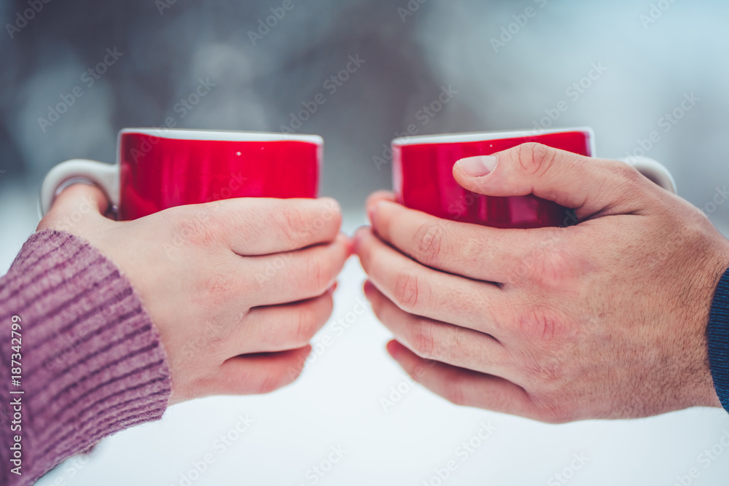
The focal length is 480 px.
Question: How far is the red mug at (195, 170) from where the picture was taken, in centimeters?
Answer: around 18.6 centimetres

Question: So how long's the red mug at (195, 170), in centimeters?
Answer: around 10.9 centimetres

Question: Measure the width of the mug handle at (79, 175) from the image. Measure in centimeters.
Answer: around 3.4 centimetres

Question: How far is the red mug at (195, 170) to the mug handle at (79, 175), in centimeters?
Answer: around 6.6 centimetres

